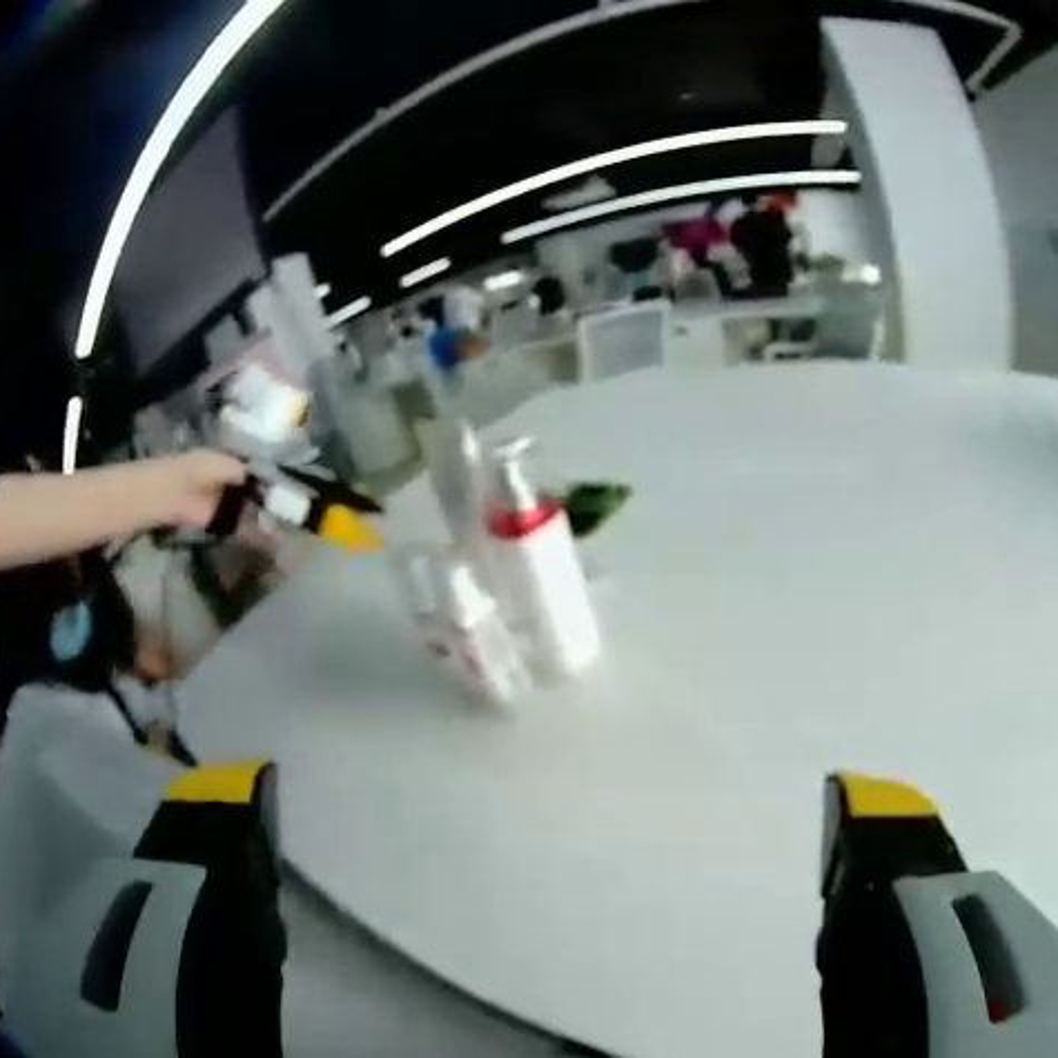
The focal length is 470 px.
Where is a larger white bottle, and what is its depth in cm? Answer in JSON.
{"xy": [533, 544], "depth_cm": 26.5}
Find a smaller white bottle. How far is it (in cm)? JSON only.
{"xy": [484, 655], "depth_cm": 27.5}
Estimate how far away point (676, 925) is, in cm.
16.2
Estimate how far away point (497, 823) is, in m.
0.24
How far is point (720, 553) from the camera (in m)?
0.40
